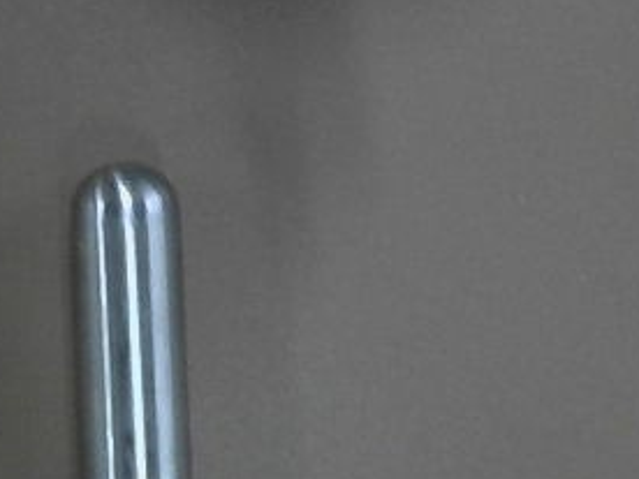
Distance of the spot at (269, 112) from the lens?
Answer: About 25.1 cm.
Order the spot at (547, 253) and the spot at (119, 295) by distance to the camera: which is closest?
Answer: The spot at (119, 295).
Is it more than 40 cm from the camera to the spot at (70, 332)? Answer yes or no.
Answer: No.
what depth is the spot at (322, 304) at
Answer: About 25.9 cm.
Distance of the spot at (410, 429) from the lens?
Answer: About 26.6 cm.
